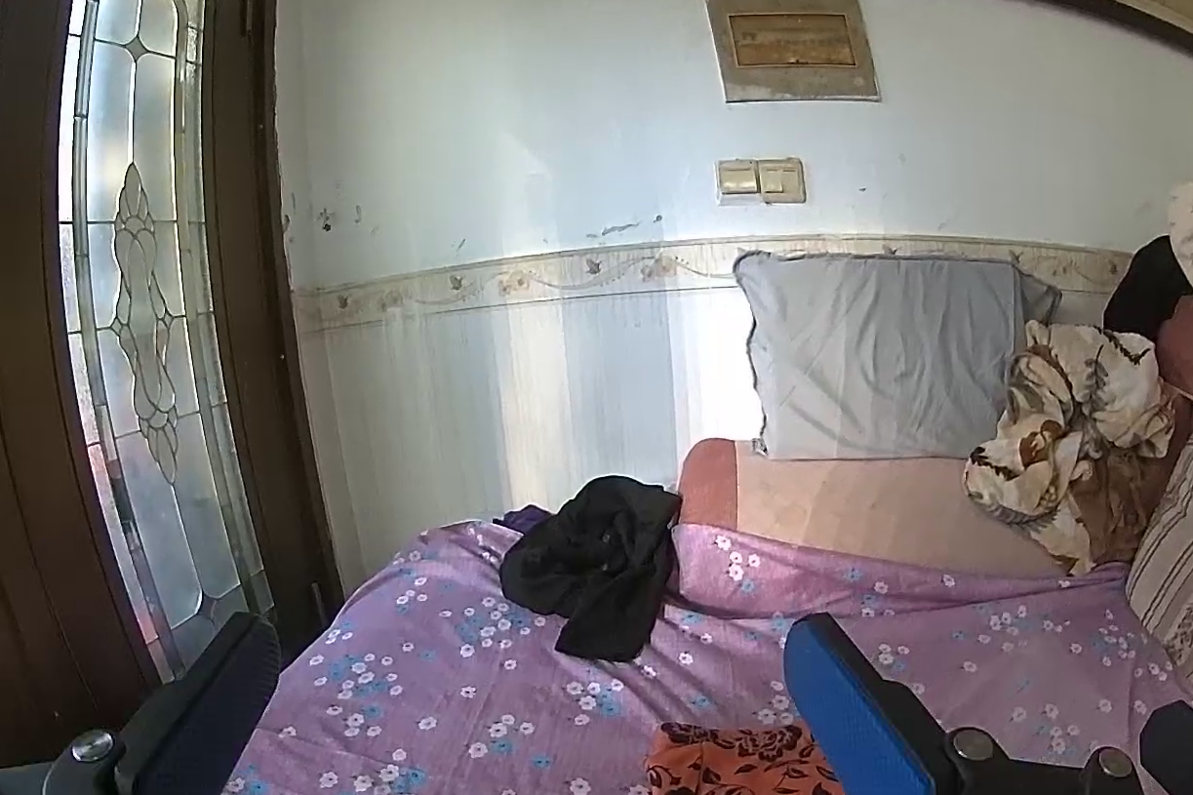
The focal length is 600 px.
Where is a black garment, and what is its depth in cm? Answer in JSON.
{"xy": [597, 564], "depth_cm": 95.6}
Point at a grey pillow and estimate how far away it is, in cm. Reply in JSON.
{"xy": [884, 357], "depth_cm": 91.8}
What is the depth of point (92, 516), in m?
0.789
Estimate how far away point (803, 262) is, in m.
0.958
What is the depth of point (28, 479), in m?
0.673
